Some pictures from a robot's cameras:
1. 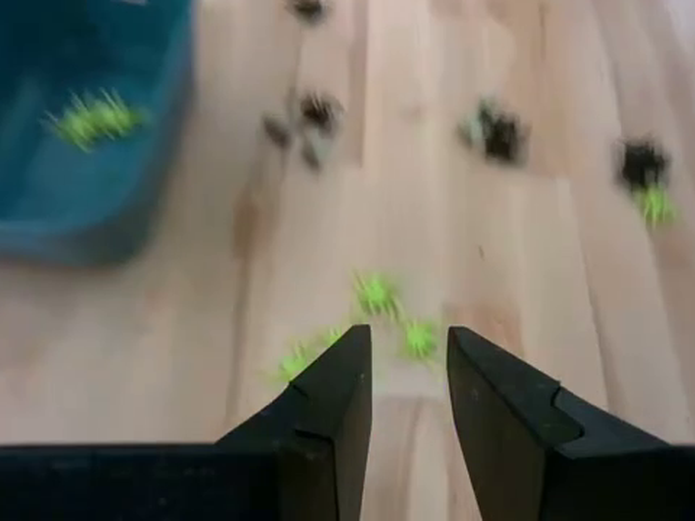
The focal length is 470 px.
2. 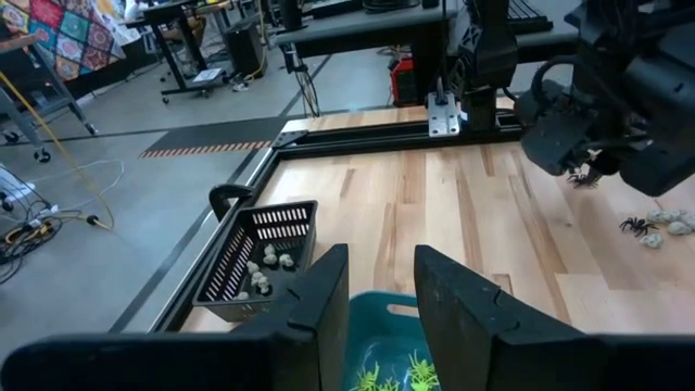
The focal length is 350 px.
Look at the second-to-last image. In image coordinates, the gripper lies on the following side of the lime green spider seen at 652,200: left.
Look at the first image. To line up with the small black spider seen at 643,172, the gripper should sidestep right.
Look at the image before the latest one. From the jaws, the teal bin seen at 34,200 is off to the left as seen in the photo.
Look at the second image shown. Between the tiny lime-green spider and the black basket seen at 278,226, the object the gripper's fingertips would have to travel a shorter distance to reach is the tiny lime-green spider.
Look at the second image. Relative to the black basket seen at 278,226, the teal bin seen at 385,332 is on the right in the image.
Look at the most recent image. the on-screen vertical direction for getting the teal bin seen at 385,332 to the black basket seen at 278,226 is up
